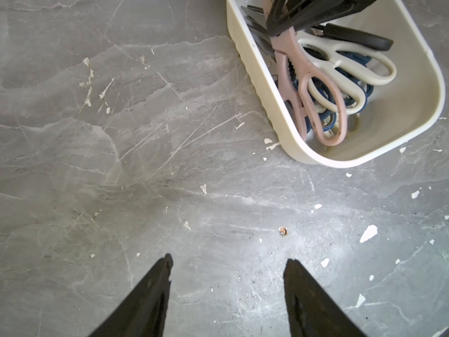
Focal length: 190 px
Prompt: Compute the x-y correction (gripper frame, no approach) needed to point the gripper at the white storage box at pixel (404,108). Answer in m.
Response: right: 0.191 meters, up: 0.047 meters

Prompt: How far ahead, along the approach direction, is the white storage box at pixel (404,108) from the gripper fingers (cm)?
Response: 14.1 centimeters

